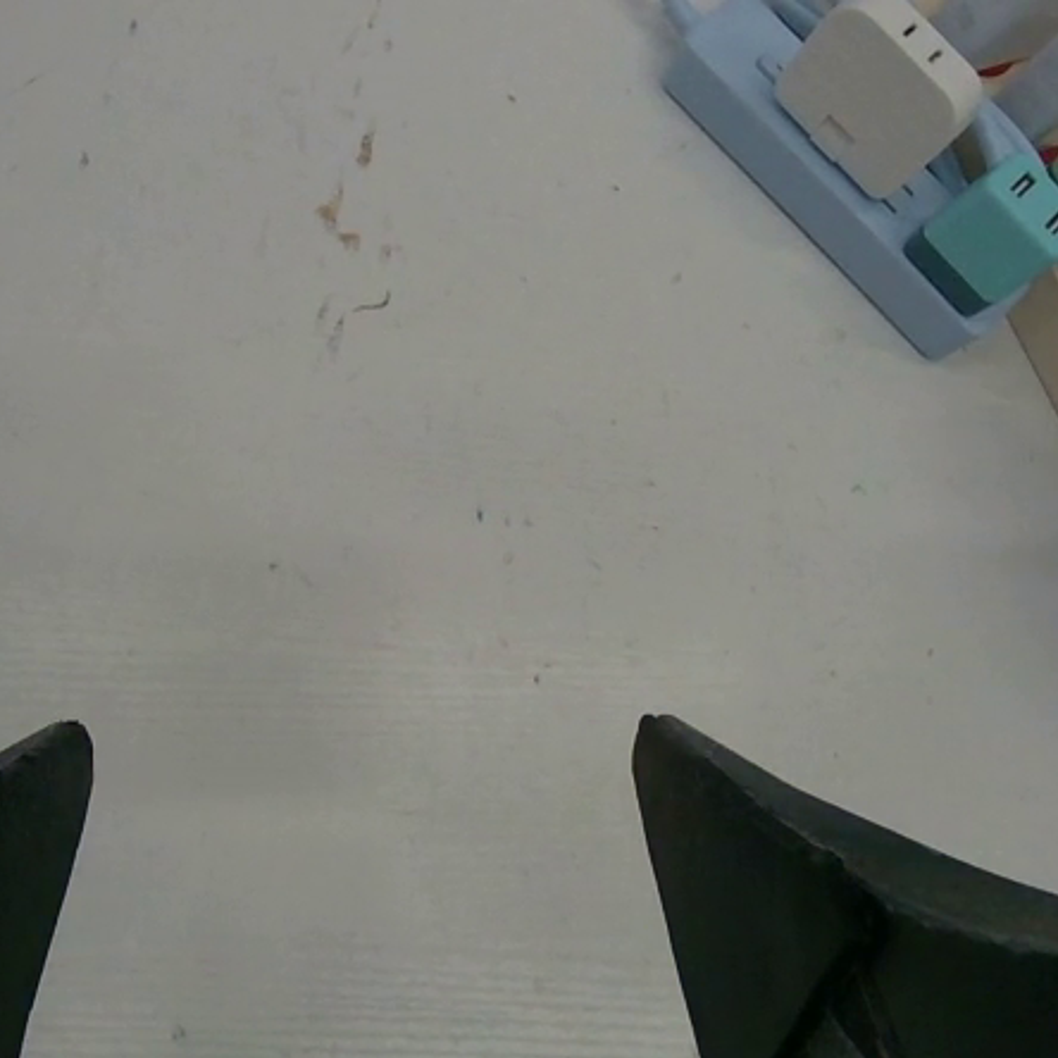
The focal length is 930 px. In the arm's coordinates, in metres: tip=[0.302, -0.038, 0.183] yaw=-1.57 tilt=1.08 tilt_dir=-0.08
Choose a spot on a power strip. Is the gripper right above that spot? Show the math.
Power strip: pixel (730, 60)
Spot straight below the gripper: (308, 766)
Error right in the image ≈ 0.160 m
Error up in the image ≈ 0.280 m
Image right, in the arm's axes = (cos(yaw), sin(yaw)) = (cos(-1.57), sin(-1.57)) = (0.001, -1.000)
Image up, in the arm's axes = (-sin(yaw), cos(yaw)) = (1.000, 0.001)
Move = error right × image right + error up × image up = 0.160 × (0.001, -1.000) + 0.280 × (1.000, 0.001) = (0.280, -0.160) m
Goal = tip + move = (0.302, -0.038) + (0.280, -0.160) = (0.582, -0.198) m
Length of the move = √(0.280² + (-0.160)²) = 0.322 m
Lined up (within 0.02 m)? 0.322 ≥ 0.02, so no
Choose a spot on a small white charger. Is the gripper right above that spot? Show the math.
Small white charger: pixel (880, 89)
Spot straight below the gripper: (308, 766)
Error right in the image ≈ 0.194 m
Error up in the image ≈ 0.238 m
Image right, in the arm's axes = (cos(yaw), sin(yaw)) = (cos(-1.57), sin(-1.57)) = (0.001, -1.000)
Image up, in the arm's axes = (-sin(yaw), cos(yaw)) = (1.000, 0.001)
Move = error right × image right + error up × image up = 0.194 × (0.001, -1.000) + 0.238 × (1.000, 0.001) = (0.238, -0.194) m
Goal = tip + move = (0.302, -0.038) + (0.238, -0.194) = (0.540, -0.232) m
Length of the move = √(0.238² + (-0.194)²) = 0.307 m
Lined up (within 0.02 m)? 0.307 ≥ 0.02, so no
